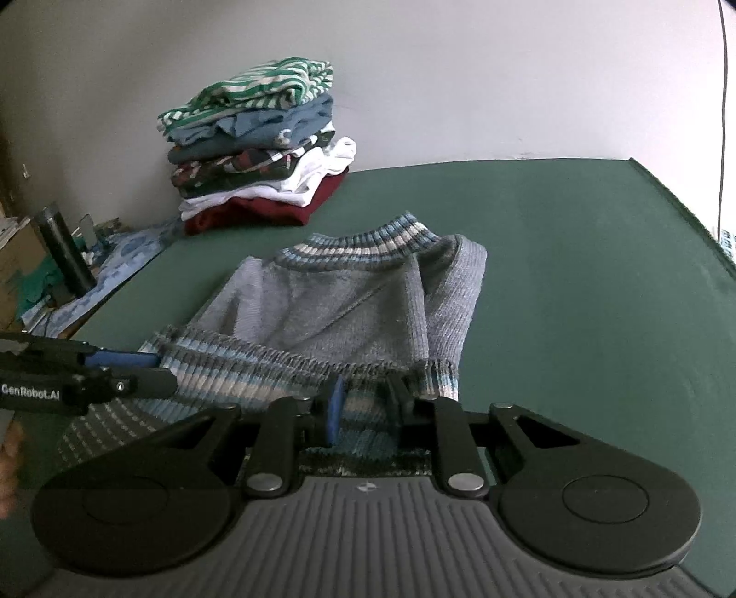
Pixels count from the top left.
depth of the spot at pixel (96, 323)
Somewhere near 14.0 inches.
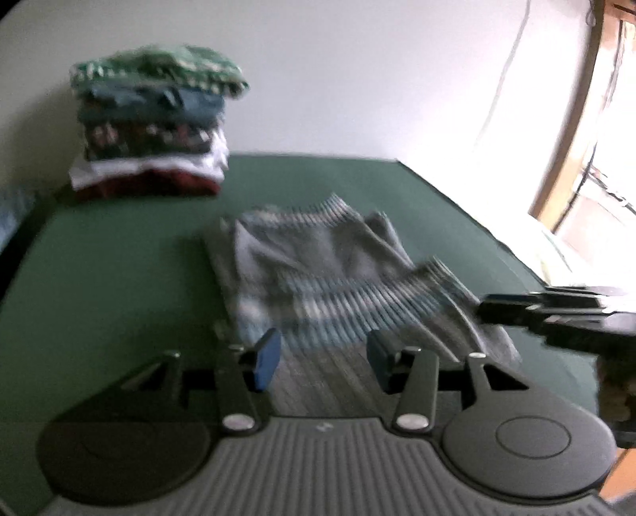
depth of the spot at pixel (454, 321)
Somewhere near 9.6 inches.
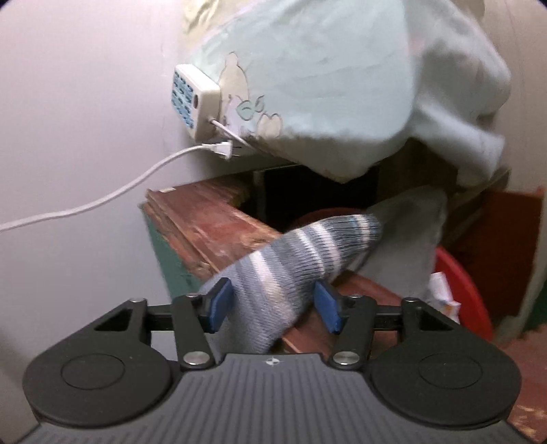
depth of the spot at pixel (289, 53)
Somewhere near 7.5 inches.
